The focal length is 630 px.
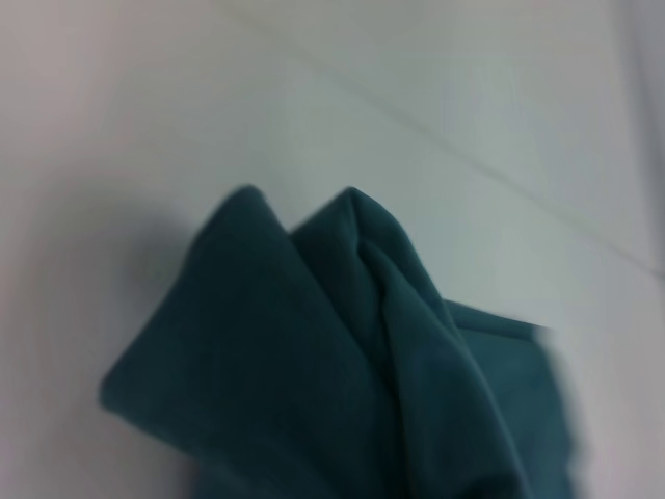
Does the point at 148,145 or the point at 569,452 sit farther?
the point at 569,452

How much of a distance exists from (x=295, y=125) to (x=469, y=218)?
0.18 metres

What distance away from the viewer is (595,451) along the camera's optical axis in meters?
0.55

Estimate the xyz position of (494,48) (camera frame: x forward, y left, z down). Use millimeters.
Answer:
(616, -162, -199)

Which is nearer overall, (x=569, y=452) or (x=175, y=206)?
(x=175, y=206)

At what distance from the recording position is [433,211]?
468 millimetres

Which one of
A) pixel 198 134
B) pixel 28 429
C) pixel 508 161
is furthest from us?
pixel 508 161

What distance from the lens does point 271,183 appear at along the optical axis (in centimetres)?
35.6

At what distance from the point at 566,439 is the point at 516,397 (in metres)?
0.08

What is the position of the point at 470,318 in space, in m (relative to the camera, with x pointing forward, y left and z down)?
(0.460, -0.104, 0.047)

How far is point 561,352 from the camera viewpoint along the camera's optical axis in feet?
1.81

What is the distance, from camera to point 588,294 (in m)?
0.63

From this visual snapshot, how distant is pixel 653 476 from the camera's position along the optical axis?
630mm

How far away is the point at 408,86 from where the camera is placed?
48.8 cm

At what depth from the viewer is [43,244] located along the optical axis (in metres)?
0.26

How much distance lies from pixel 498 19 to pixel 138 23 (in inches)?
17.12

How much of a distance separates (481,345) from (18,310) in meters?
0.32

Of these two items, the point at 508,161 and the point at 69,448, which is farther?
the point at 508,161

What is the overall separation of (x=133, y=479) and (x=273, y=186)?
0.556 ft

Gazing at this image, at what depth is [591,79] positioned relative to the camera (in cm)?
80.2

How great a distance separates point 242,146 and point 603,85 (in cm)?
64.6

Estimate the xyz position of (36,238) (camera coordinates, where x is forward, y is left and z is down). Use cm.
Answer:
(25.7, 11.6, -0.6)

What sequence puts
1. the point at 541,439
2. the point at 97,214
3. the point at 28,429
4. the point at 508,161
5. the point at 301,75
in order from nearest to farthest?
the point at 28,429
the point at 97,214
the point at 301,75
the point at 541,439
the point at 508,161
